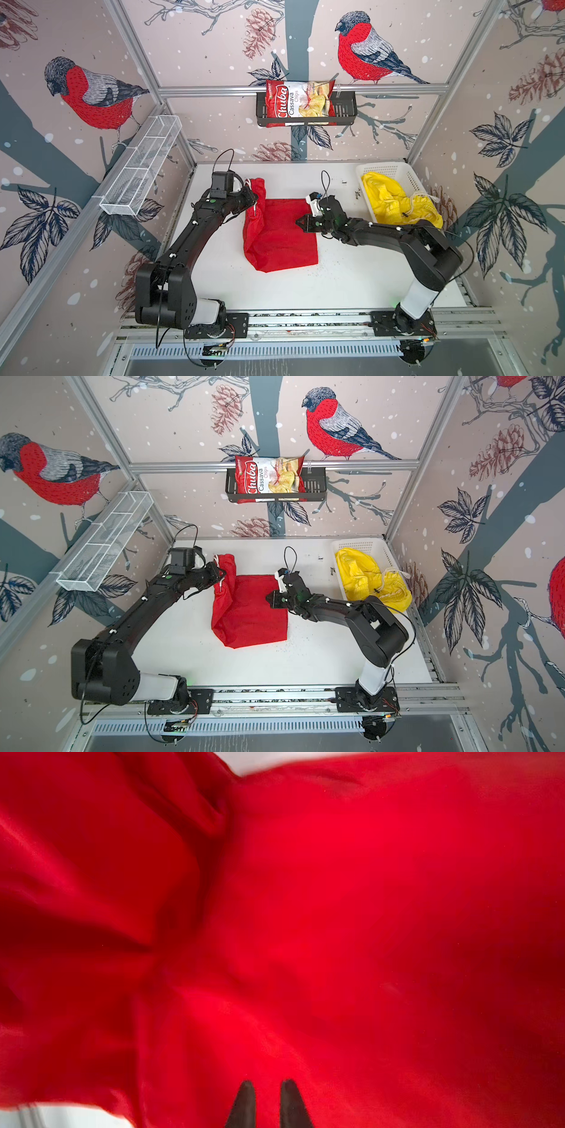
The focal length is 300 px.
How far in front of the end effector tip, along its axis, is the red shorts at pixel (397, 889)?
0.096 m
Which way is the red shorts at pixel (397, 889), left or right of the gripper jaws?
Right
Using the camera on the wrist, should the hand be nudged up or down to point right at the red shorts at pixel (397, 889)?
Up
